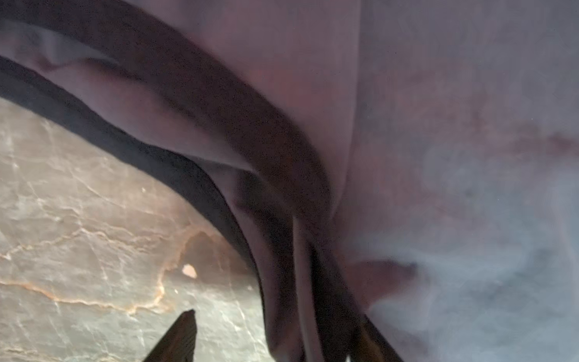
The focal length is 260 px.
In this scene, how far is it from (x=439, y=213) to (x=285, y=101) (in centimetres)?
6.3

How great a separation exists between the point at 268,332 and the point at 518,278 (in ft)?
0.297

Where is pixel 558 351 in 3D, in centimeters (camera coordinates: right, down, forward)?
(9.3, 5.6, 9.9)

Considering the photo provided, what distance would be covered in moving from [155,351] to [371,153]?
3.43 inches

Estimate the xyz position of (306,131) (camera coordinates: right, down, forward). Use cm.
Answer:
(0.6, -1.6, 9.1)

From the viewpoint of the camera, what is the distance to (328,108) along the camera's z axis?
8.8 cm

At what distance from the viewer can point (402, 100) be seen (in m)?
0.085

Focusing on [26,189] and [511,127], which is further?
[26,189]

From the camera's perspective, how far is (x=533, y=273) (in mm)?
94

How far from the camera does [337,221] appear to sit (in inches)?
3.91

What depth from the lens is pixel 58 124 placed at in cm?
10.0

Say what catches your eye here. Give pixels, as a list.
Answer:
- dark-trimmed strap (307, 347)

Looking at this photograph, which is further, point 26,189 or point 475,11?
point 26,189

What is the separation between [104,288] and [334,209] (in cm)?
11.5

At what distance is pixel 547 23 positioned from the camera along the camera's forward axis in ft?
0.249

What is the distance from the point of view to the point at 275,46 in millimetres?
84

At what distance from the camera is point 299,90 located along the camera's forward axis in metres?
0.087
